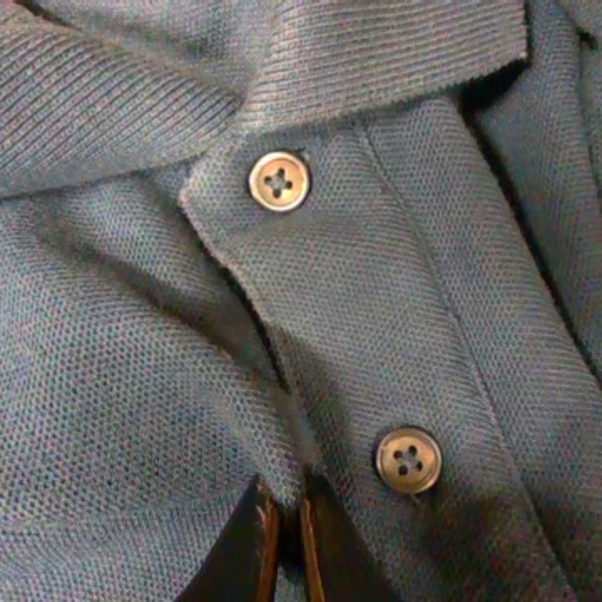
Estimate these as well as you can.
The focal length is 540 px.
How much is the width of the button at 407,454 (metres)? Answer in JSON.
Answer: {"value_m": 0.013}
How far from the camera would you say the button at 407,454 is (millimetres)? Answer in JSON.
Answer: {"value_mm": 105}
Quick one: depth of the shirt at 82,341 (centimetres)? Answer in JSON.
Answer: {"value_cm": 9.6}
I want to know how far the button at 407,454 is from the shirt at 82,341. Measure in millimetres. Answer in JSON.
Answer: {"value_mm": 64}
